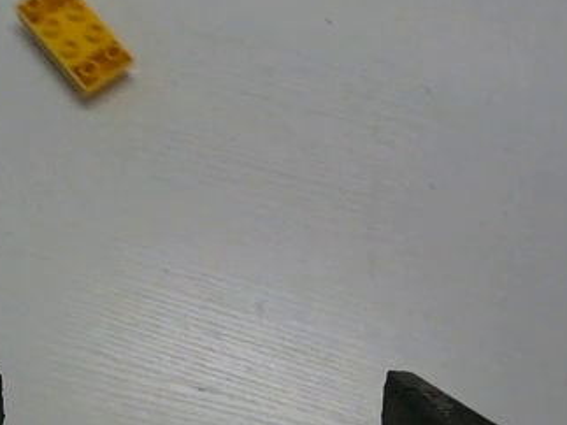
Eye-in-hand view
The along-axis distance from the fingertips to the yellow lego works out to 264mm.
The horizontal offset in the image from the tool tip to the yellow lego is 76mm to the left.
